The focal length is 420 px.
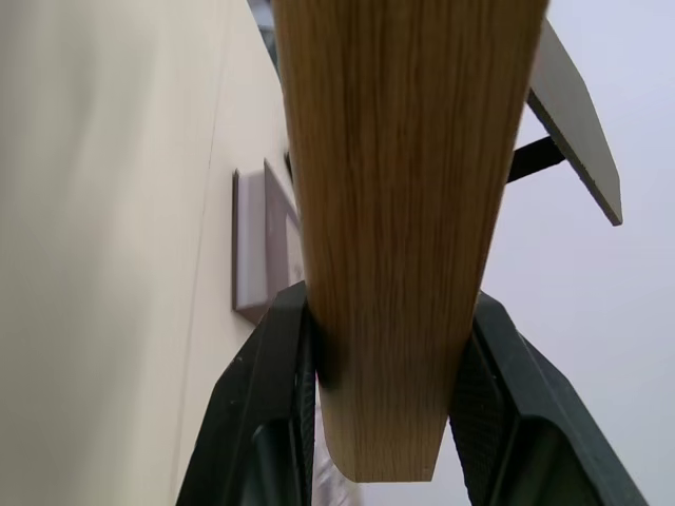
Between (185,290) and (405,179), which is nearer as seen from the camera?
(405,179)

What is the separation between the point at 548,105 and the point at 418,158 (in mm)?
78

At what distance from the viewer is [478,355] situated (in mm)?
67

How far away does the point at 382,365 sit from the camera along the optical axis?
0.077m

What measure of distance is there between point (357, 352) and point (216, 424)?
0.027m

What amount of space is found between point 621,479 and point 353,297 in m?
0.044

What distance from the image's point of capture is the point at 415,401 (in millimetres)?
83

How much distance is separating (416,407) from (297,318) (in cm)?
3.2

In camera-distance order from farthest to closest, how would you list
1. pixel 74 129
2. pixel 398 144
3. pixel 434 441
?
pixel 74 129
pixel 434 441
pixel 398 144

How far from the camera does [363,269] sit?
6.6 centimetres

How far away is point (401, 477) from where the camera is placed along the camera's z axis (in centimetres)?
11.0

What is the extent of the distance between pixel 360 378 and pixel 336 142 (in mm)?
46

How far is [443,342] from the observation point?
0.236ft

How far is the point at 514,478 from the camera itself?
6.2cm

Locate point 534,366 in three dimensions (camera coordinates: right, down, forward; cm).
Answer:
(3.1, 1.7, 6.4)

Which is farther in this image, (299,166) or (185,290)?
(185,290)

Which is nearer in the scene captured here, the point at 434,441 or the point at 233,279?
the point at 434,441

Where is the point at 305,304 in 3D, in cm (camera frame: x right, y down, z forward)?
(-0.5, 1.0, 7.9)

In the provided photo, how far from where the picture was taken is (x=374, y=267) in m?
0.065

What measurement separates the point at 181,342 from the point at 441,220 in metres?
0.235

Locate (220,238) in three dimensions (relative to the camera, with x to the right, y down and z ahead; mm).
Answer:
(-96, -12, 358)

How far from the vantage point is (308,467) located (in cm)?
7.0

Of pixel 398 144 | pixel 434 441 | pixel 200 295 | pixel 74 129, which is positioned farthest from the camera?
pixel 200 295
